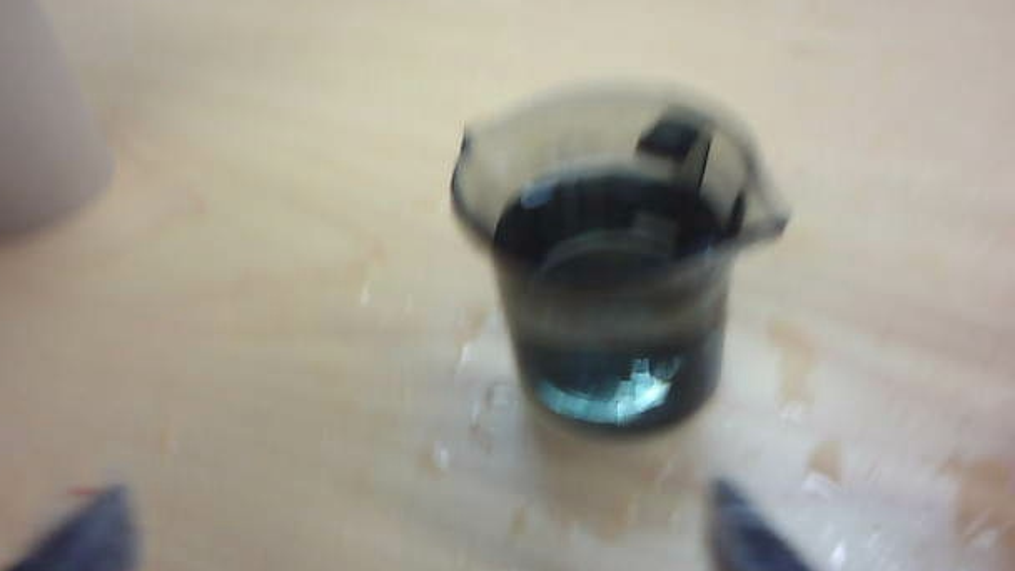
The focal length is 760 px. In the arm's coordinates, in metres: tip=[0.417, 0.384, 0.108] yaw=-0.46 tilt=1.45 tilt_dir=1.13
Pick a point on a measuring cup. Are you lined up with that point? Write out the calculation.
Measuring cup: pixel (611, 199)
Going straight down, the gripper lands: below the picture
Error right in the picture ≈ 0.032 m
Error up in the picture ≈ 0.085 m
Picture right, in the arm's axes = (cos(yaw), sin(yaw)) = (cos(-0.46), sin(-0.46)) = (0.896, -0.444)
Picture up, in the arm's axes = (-sin(yaw), cos(yaw)) = (0.444, 0.896)
Move = error right × picture right + error up × picture up = 0.032 × (0.896, -0.444) + 0.085 × (0.444, 0.896) = (0.066, 0.062) m
New position = tip + move = (0.417, 0.384) + (0.066, 0.062) = (0.483, 0.446) m
Distance to move = √(0.066² + 0.062²) = 0.091 m
Lined up (within 0.02 m)? 0.091 ≥ 0.02, so no
